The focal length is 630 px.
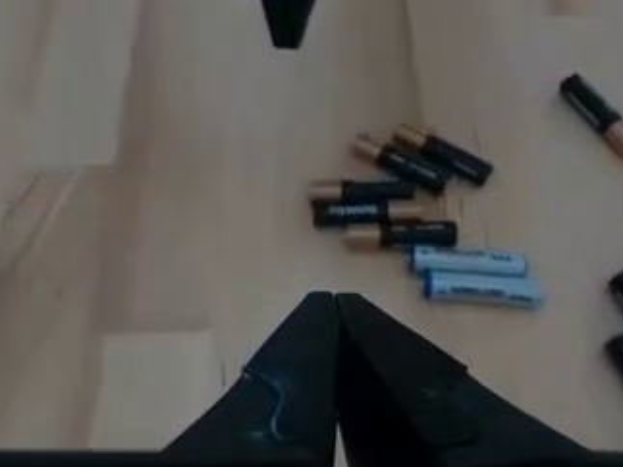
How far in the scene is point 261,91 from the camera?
0.293 metres

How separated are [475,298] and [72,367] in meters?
0.153

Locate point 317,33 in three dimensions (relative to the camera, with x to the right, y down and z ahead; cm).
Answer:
(0.2, -9.9, 31.0)

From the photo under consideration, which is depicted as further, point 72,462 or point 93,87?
point 93,87

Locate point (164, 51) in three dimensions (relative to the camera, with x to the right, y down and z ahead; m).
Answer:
(-0.073, -0.090, 0.305)

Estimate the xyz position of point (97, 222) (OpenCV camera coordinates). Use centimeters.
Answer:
(-9.0, -0.4, 25.9)

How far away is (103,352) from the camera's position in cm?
23.3

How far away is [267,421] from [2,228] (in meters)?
0.233

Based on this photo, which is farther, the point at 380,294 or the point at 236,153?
the point at 236,153

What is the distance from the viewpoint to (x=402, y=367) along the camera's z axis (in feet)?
0.255

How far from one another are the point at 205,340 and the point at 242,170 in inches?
3.02

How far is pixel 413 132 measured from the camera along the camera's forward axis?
0.273 m

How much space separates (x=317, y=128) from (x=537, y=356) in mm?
129

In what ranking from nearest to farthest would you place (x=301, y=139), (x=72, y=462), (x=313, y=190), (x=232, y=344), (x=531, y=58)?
1. (x=72, y=462)
2. (x=232, y=344)
3. (x=313, y=190)
4. (x=301, y=139)
5. (x=531, y=58)

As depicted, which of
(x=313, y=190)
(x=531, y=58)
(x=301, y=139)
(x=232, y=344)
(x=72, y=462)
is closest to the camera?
(x=72, y=462)

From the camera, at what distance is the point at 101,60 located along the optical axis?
302 mm

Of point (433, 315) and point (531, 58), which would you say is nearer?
point (433, 315)

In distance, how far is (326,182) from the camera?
10.24 inches

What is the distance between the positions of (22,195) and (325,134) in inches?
5.33

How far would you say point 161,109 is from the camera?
28.8 centimetres

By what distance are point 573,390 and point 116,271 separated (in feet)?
0.575

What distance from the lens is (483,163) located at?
264mm

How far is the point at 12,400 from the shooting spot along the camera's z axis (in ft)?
0.735
